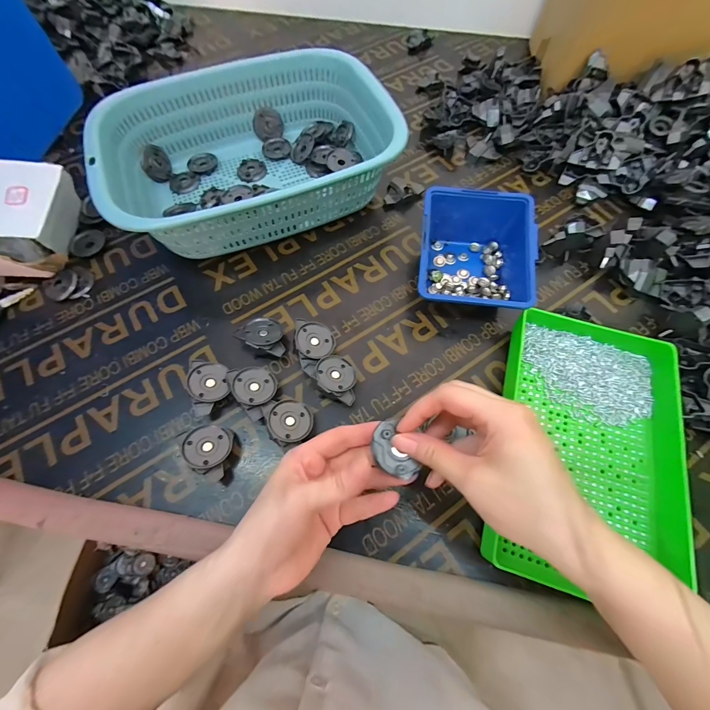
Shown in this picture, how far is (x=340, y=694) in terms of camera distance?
0.845 feet

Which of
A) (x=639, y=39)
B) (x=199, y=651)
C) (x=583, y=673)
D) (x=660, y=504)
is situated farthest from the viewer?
(x=583, y=673)

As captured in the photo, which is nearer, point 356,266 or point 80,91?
point 356,266

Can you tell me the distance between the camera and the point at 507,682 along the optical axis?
0.840 metres

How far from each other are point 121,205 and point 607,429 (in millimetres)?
547

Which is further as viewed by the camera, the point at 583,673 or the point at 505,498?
the point at 583,673

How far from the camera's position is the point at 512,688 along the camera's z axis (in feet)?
2.715

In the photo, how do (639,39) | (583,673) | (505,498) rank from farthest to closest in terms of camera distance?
1. (583,673)
2. (639,39)
3. (505,498)

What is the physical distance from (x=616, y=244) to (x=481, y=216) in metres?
0.160

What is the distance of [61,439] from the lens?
1.048 feet

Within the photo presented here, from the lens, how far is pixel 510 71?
1.718ft

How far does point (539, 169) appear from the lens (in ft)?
1.538

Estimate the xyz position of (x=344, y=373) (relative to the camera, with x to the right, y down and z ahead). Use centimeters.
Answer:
(-1.1, 1.9, 32.9)

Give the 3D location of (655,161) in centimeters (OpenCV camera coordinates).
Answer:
(39.4, -25.3, 41.3)

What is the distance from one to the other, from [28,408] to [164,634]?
0.917 feet

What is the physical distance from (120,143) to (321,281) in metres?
0.301

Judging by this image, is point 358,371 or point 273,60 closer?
point 358,371

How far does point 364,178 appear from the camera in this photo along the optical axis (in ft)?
1.202

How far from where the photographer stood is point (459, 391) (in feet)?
0.656

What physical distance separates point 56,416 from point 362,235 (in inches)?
15.90

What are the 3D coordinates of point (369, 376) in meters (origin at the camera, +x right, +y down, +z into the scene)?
(0.016, 0.024, 0.343)

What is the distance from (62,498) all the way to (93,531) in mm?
51

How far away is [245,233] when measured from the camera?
1.204ft
